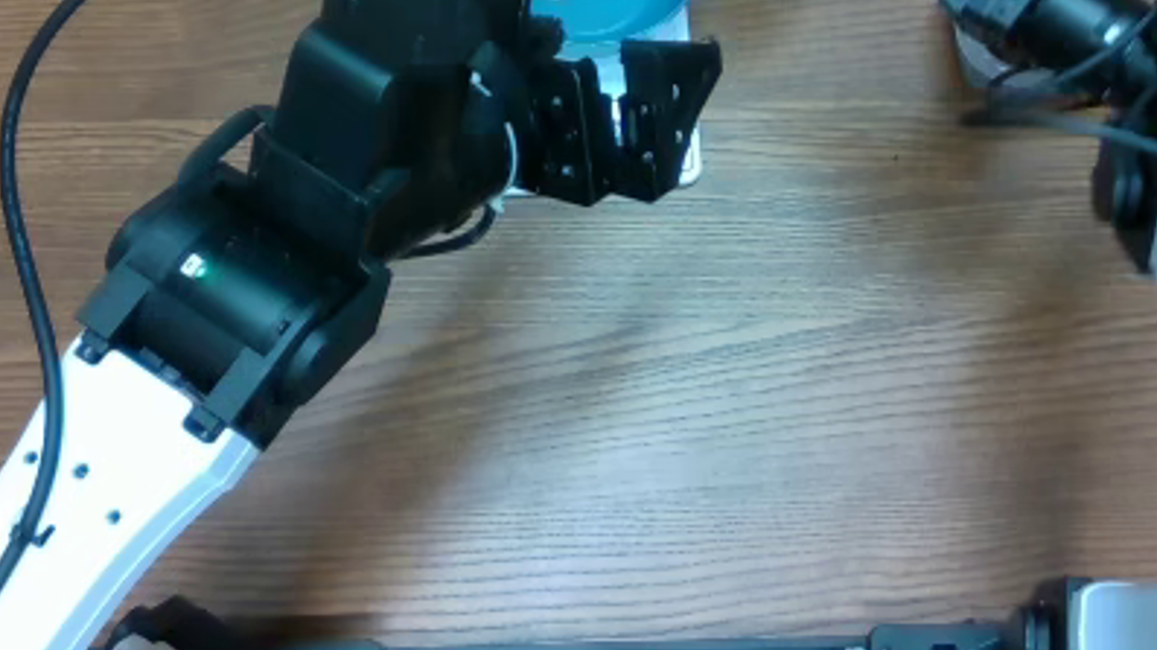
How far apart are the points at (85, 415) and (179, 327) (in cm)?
3.9
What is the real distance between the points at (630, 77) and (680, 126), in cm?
4.2
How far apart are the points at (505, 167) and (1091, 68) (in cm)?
35.2
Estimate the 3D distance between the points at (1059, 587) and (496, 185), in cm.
39.4
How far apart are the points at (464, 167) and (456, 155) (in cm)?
0.6
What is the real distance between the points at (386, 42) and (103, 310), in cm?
12.8
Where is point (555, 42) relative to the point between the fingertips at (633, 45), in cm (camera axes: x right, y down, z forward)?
-3.8, -0.4, 2.9
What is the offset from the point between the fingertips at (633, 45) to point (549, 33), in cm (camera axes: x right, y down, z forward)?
-4.1, -0.8, 2.4
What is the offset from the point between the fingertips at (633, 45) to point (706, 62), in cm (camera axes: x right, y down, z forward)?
2.9, 1.1, -4.9
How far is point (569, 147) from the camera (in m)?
0.553
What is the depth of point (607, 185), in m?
0.558
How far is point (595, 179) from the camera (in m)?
0.551
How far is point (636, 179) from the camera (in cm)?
56.3
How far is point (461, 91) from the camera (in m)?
0.466
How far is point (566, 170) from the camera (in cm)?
55.9
